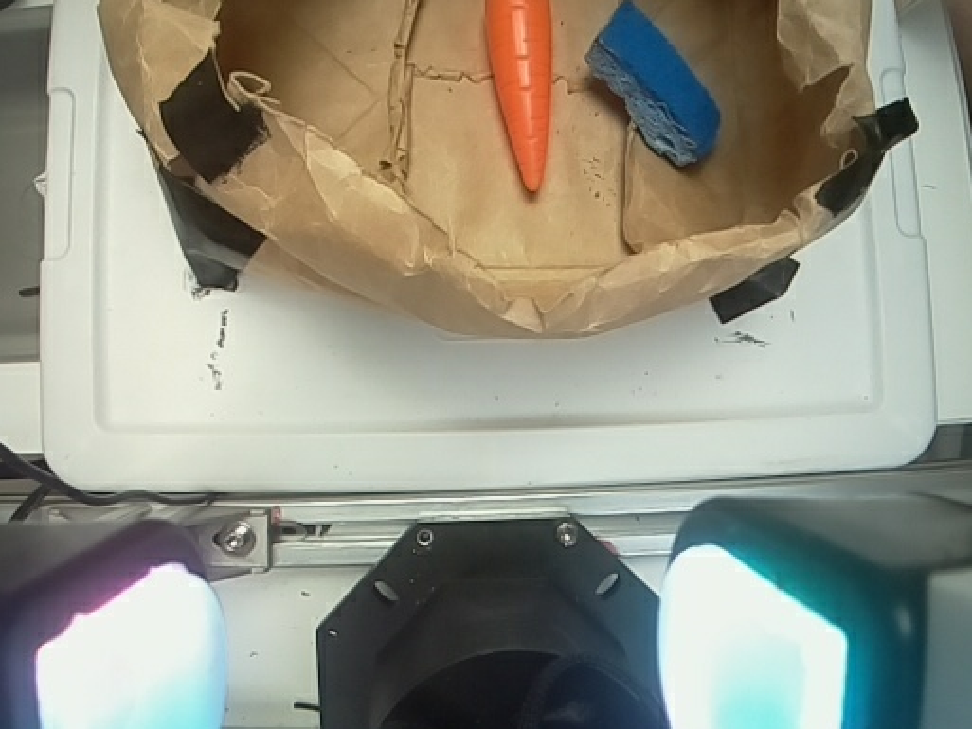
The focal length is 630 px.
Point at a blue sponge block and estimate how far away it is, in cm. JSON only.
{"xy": [671, 110], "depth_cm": 26.2}
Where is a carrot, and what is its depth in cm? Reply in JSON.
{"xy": [516, 2], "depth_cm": 27.0}
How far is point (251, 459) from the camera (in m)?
0.28
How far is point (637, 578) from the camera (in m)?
0.27
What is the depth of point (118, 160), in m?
0.29
